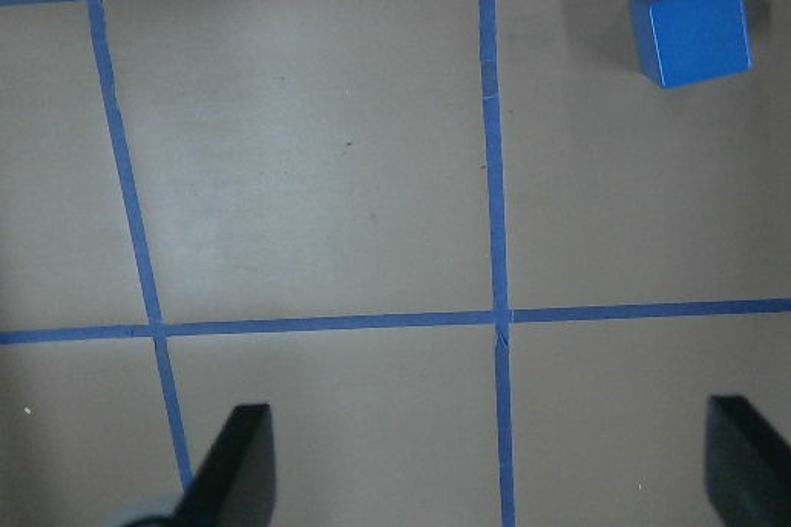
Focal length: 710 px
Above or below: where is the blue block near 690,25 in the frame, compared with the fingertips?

above

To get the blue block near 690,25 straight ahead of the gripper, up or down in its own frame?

up

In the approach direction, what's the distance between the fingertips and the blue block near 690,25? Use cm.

23.6

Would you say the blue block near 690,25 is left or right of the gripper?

right

